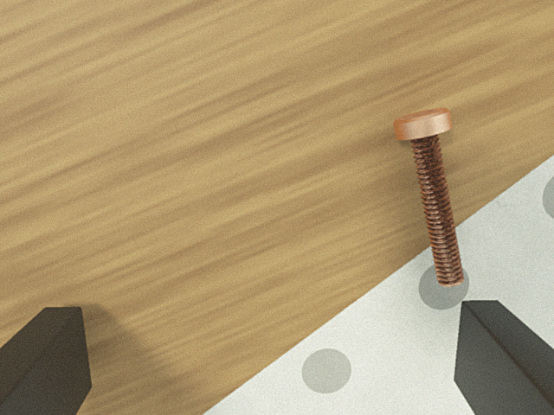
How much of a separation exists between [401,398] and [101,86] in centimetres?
10.2

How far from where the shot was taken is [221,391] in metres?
0.114

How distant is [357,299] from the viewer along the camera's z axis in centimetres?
11.1

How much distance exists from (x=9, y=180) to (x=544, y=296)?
0.414 feet

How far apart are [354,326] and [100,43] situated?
8.4cm

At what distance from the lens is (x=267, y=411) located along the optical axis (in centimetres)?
11.6

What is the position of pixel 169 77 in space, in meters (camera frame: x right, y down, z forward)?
(-0.022, -0.027, 0.097)

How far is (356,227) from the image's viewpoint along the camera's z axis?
0.107m

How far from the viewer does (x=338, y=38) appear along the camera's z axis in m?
0.098

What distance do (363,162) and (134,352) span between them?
0.070m

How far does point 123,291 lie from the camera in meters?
0.107

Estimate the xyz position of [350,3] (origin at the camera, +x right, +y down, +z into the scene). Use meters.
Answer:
(0.015, -0.042, 0.096)

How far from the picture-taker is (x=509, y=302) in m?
0.113

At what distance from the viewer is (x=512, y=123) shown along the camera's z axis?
104mm
